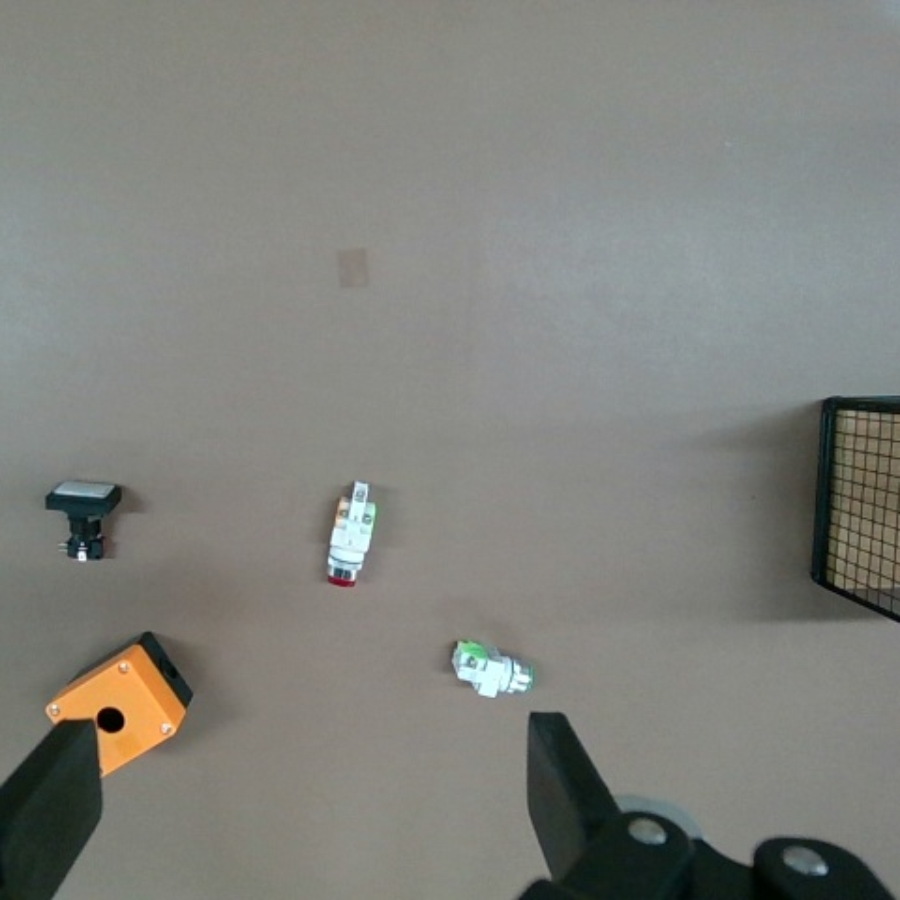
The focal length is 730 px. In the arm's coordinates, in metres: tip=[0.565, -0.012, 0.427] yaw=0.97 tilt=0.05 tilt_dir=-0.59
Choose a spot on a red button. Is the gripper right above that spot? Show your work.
Red button: pixel (353, 537)
Going straight down, the gripper lands at: (351, 461)
Error right in the image ≈ 0.000 m
Error up in the image ≈ -0.055 m
Image right, in the arm's axes = (cos(yaw), sin(yaw)) = (cos(0.97), sin(0.97)) = (0.565, 0.825)
Image up, in the arm's axes = (-sin(yaw), cos(yaw)) = (-0.825, 0.565)
Move = error right · image right + error up · image up = 0.000 · (0.565, 0.825) + (-0.055) · (-0.825, 0.565) = (0.045, -0.031) m
Goal = tip + move = (0.565, -0.012) + (0.045, -0.031) = (0.610, -0.043) m
Distance to move = √(0.045² + (-0.031)²) = 0.055 m
Lined up (within 0.02 m)? 0.055 ≥ 0.02, so no
